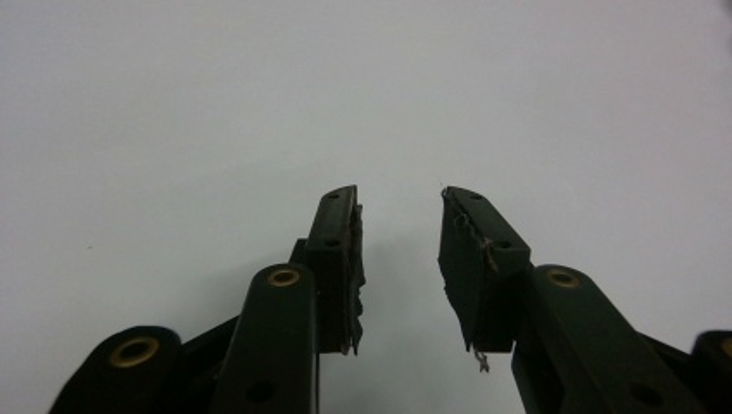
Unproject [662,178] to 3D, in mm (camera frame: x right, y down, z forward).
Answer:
(162, -16, 203)

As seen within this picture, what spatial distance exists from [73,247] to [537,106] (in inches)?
9.85

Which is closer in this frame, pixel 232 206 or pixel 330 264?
pixel 330 264

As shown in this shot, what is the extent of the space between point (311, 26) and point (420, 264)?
190 millimetres

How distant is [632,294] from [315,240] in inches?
5.95

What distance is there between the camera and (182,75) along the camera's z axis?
217 mm

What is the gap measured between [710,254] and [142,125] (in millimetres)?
285

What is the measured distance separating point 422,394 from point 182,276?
0.329 feet

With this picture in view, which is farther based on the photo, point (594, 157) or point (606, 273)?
point (594, 157)

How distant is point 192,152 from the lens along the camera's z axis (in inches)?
7.20

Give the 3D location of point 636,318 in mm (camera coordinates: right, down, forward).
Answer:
(111, 46, 153)

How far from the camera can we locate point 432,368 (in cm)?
13.5

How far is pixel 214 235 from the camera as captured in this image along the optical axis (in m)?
0.158

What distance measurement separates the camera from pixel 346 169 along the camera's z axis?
186 millimetres

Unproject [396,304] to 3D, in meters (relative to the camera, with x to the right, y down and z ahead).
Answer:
(0.012, 0.038, 0.148)

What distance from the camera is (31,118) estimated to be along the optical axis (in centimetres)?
18.7

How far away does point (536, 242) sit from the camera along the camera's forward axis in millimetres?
171

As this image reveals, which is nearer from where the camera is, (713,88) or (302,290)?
(302,290)

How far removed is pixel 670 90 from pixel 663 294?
0.169 meters

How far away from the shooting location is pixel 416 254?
16.2cm

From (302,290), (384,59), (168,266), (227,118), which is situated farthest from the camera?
(384,59)

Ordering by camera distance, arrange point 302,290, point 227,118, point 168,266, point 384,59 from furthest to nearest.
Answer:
1. point 384,59
2. point 227,118
3. point 168,266
4. point 302,290

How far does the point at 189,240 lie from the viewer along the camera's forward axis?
155 millimetres
